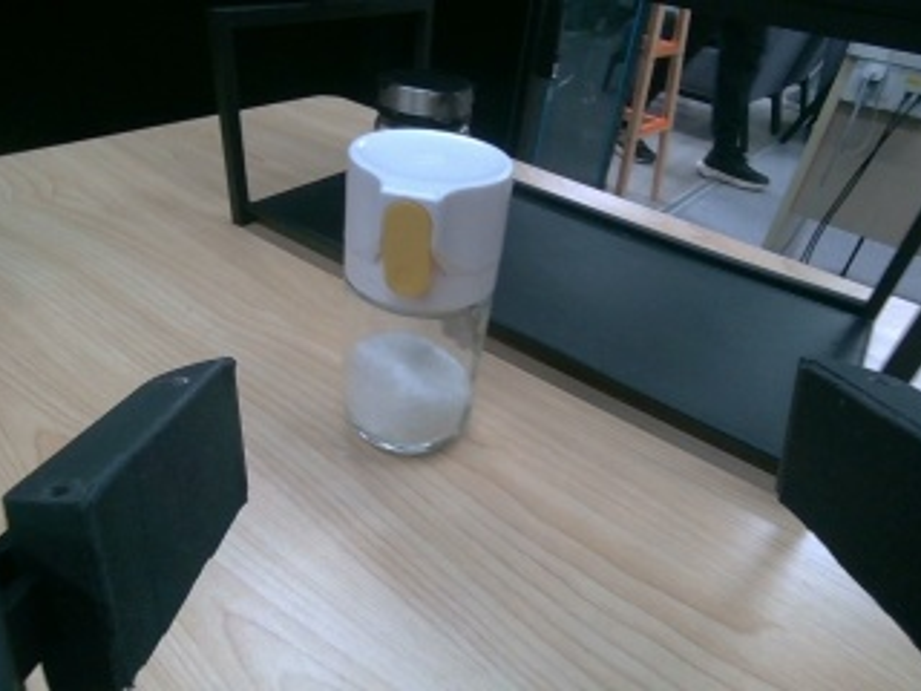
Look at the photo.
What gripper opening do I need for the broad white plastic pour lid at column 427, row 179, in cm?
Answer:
5.6 centimetres
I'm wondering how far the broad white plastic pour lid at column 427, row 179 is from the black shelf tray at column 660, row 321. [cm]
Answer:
22.1 centimetres
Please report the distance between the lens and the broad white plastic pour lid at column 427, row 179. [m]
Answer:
0.201 metres
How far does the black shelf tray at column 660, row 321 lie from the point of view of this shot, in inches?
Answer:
14.8 inches
